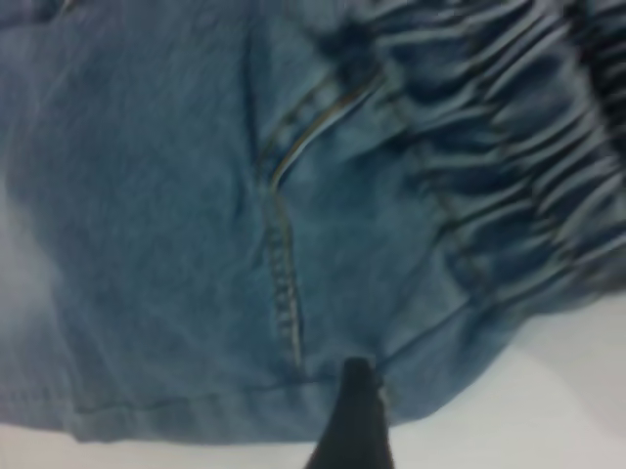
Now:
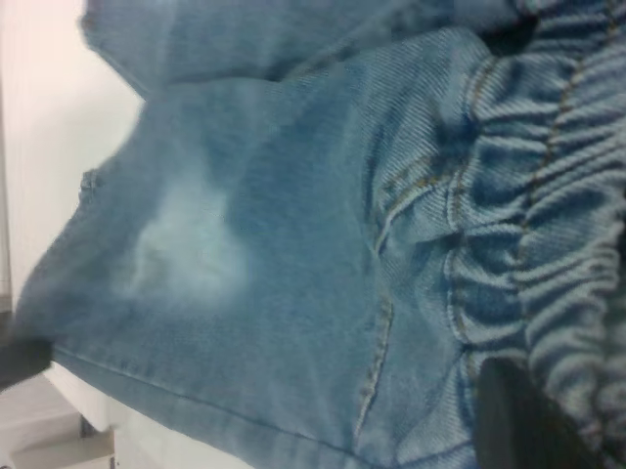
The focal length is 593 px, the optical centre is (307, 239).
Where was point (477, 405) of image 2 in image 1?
on the gripper
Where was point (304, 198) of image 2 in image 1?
[107, 152]
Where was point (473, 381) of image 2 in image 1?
on the gripper
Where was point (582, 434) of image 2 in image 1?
on the gripper
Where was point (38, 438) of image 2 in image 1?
out of view
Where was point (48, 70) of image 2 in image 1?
out of view
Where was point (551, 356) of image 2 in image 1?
on the gripper
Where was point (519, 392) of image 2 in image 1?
on the gripper
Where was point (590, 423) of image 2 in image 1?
on the gripper
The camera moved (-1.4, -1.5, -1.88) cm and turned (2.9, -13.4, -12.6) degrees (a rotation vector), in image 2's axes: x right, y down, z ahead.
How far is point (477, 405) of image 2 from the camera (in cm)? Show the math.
Match in image 1: it moves with the camera, so can't triangulate
Depth: about 10.2 cm
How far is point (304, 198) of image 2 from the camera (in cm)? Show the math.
Match in image 1: (107, 152)
Lens distortion: small
With the camera's turn undone = (107, 152) rotated by (-2.9, 13.4, 12.6) degrees = (271, 161)
Disparity in y = 161 - 198 = -37 px
Pixels from centre = 161 - 239 = -78 px
Depth = (focal length * move down - pixels from centre * move ahead) / disparity = (593 * (-1.5) - (-78) * (-1.88)) / (-37) = (-889.5 - 146.64) / (-37) = -1036.14 / (-37) = 28.0 cm
